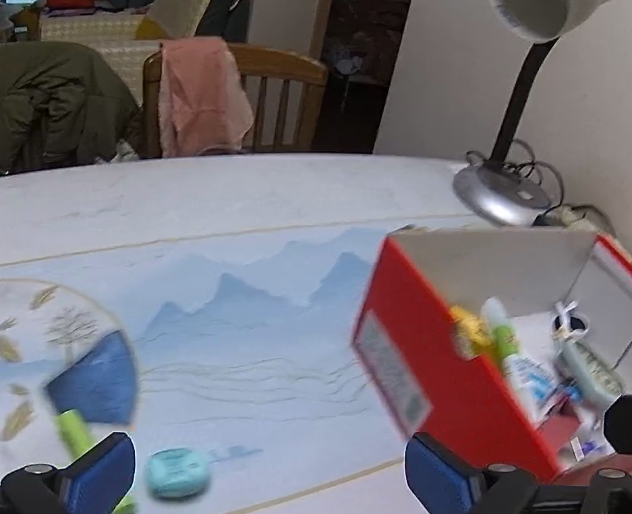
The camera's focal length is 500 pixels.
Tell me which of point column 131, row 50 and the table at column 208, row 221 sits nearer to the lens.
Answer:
The table at column 208, row 221 is closer.
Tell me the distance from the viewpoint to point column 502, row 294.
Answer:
Depth: 48.0 centimeters.
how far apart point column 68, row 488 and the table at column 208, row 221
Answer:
Somewhere around 46.4 centimeters.
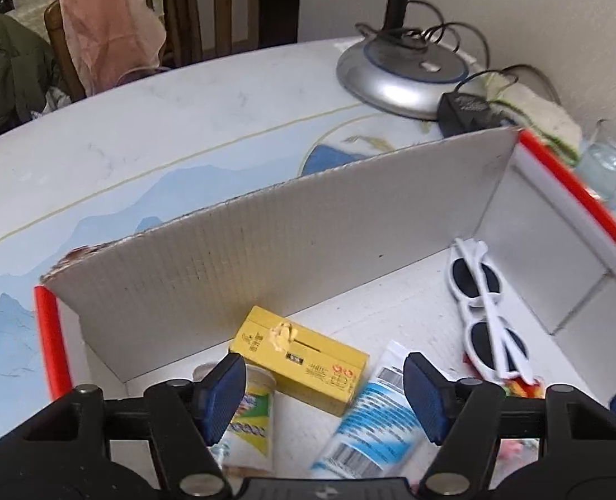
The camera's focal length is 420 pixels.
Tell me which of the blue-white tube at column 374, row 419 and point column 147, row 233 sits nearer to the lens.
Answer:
Point column 147, row 233 is closer.
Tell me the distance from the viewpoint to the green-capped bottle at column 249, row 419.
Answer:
Depth: 18.6 centimeters.
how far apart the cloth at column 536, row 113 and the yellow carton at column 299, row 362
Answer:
Somewhere around 42.0 centimeters.
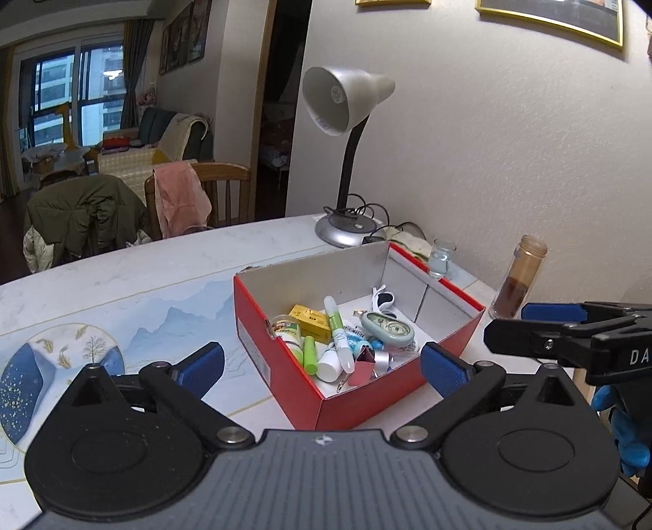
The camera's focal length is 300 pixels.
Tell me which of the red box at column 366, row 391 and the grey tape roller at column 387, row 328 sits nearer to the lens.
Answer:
The red box is closer.
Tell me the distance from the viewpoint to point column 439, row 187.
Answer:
Depth: 78.6 centimeters.
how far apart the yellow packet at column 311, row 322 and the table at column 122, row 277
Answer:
Somewhere around 39.1 centimeters.
